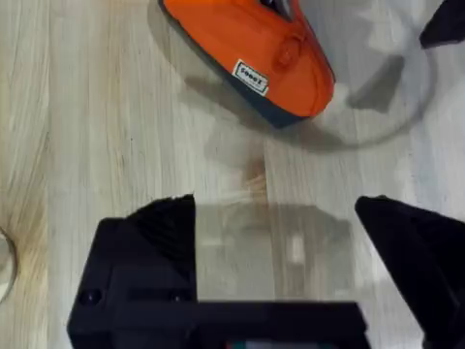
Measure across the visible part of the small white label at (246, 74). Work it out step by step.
Actual size ≈ 3.8 cm
Opposite edges: (234, 66), (268, 89)
Size in the image = √((268 - 234)² + (89 - 66)²) = 41 px
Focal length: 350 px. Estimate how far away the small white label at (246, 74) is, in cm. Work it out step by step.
Distance = focal length · actual size / size in the image = 350 · 3.8 / 41 = 32.4 cm
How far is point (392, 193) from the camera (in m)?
0.338
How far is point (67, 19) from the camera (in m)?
0.398
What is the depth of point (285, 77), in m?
0.298
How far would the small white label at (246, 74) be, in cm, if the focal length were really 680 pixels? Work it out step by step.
Distance = focal length · actual size / size in the image = 680 · 3.8 / 41 = 63.0 cm
